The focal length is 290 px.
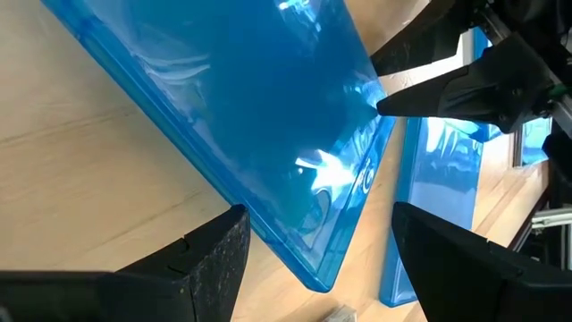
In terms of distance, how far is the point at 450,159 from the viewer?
0.30 m

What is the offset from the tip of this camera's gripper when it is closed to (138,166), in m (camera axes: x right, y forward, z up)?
(-0.076, 0.017, 0.018)

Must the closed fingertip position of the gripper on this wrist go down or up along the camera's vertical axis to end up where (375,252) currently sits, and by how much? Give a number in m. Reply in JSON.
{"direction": "down", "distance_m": 0.056}

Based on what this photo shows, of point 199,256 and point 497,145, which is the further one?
point 497,145

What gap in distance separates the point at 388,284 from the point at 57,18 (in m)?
0.27

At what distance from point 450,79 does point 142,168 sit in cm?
18.3

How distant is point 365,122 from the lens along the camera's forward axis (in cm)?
20.8

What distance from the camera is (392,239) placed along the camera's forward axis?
254 mm

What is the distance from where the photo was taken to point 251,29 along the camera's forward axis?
0.487 feet

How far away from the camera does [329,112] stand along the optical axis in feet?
0.60

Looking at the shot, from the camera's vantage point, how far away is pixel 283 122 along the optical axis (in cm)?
16.2

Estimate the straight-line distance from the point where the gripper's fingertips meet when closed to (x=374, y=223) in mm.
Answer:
150

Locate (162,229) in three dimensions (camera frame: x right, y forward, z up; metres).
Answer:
(-0.059, 0.134, -0.030)

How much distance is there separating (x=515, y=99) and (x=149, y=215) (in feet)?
0.67

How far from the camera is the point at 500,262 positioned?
0.06 meters

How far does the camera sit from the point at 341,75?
0.627 feet

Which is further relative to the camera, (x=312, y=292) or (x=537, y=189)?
(x=537, y=189)

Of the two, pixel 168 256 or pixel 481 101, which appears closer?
pixel 168 256

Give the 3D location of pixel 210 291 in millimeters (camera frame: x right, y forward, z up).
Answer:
(-19, 69, -30)

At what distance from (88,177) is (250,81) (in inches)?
3.32

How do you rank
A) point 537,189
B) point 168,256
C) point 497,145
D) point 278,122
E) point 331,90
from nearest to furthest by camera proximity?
1. point 168,256
2. point 278,122
3. point 331,90
4. point 497,145
5. point 537,189

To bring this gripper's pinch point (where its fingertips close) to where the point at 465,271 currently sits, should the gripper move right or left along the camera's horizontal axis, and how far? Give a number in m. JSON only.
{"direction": "right", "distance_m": 0.031}

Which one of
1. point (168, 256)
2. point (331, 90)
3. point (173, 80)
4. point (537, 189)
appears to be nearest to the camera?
point (168, 256)

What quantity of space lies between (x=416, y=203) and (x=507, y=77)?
13.1 centimetres

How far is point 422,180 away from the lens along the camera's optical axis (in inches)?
10.44

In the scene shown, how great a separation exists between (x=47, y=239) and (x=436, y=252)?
134mm

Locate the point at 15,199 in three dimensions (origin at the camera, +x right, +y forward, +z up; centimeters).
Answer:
(-9.7, 10.2, -1.3)
